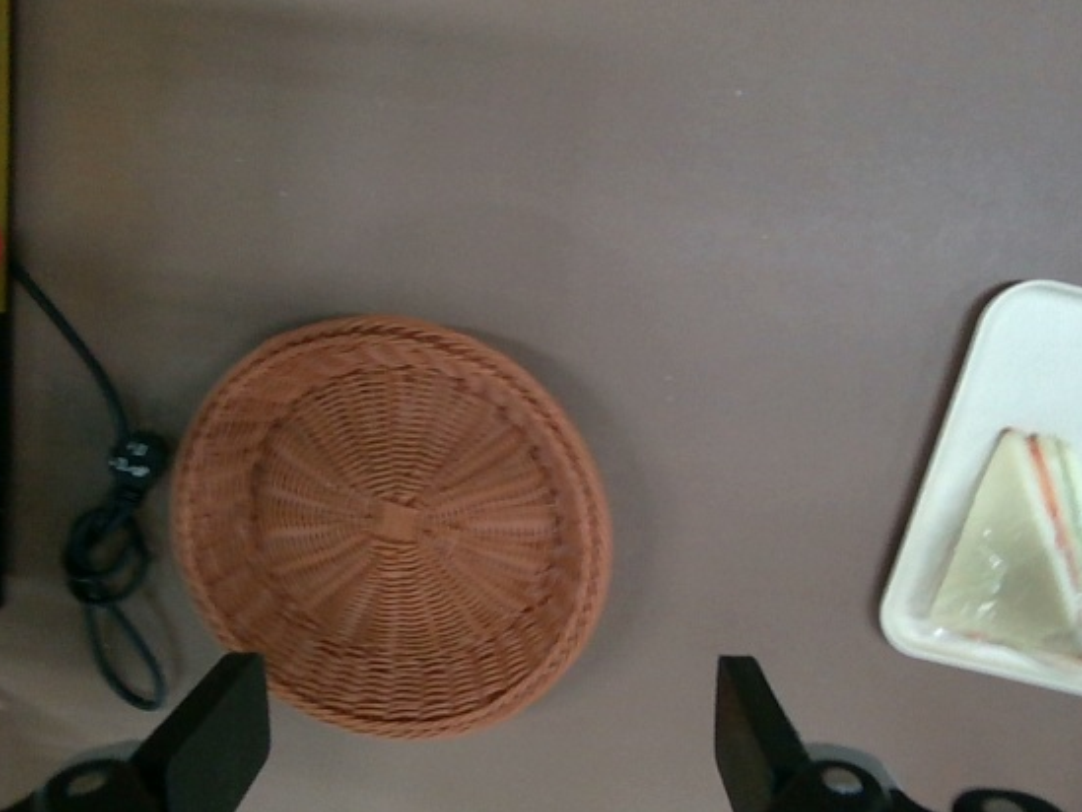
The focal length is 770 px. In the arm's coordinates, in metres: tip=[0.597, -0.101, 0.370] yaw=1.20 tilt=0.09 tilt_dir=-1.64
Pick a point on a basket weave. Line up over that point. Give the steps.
Basket weave: at (395, 523)
Where the gripper would land: (581, 389)
Offset right in the image ≈ -0.131 m
Offset up in the image ≈ -0.092 m
Image right, in the arm's axes = (cos(yaw), sin(yaw)) = (cos(1.20), sin(1.20)) = (0.362, 0.932)
Image up, in the arm's axes = (-sin(yaw), cos(yaw)) = (-0.932, 0.362)
Move = offset right * image right + offset up * image up = -0.131 * (0.362, 0.932) + (-0.092) * (-0.932, 0.362) = (0.038, -0.155) m
New position = tip + move = (0.597, -0.101) + (0.038, -0.155) = (0.635, -0.256) m
Length of the move = sqrt(0.038^2 + (-0.155)^2) = 0.160 m
Lined up before moving (within 0.02 m)? 0.160 >= 0.02, so no
